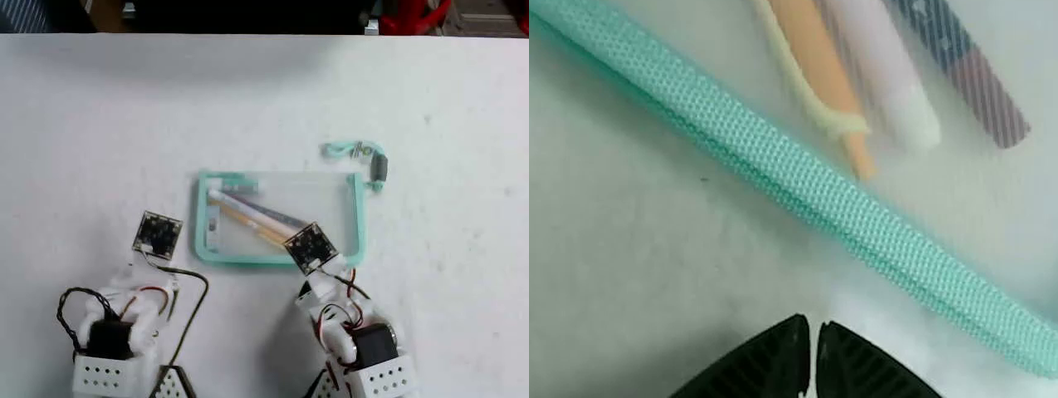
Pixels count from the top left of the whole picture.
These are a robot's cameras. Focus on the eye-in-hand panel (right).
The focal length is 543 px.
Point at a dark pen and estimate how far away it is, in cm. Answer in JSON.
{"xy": [958, 53], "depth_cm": 15.7}
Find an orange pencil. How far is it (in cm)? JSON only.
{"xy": [821, 73], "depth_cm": 14.9}
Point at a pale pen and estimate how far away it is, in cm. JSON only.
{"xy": [882, 85], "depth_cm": 15.1}
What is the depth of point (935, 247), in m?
0.146
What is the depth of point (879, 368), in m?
0.114
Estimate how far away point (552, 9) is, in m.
0.131
